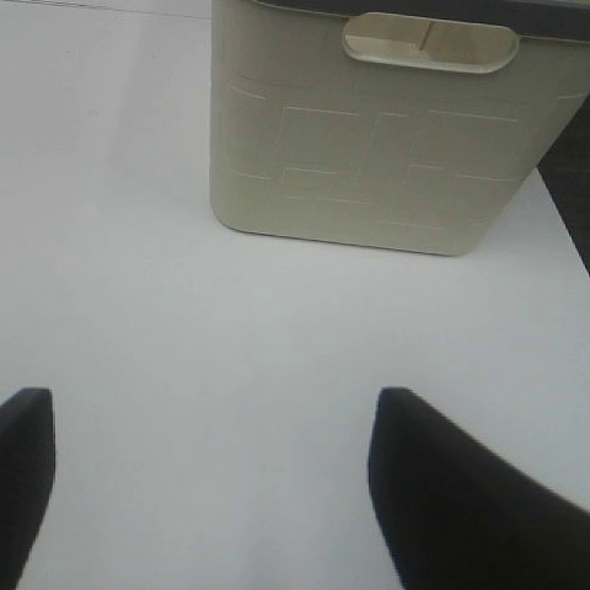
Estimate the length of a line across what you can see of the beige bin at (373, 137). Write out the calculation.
Physical size ~ 21.1 cm
Edge pixels: (210, 127), (564, 127)
Size in pixels = 564 - 210 = 354 px
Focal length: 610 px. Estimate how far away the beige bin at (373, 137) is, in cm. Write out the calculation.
Depth = focal length * physical size / size in pixels = 610 * 21.1 / 354 = 36.4 cm
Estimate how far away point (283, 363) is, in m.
0.41
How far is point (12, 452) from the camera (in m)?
0.10
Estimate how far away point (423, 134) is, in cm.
37.1
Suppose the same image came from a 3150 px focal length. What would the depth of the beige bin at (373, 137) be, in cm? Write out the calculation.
Depth = focal length * physical size / size in pixels = 3150 * 21.1 / 354 = 187.8 cm
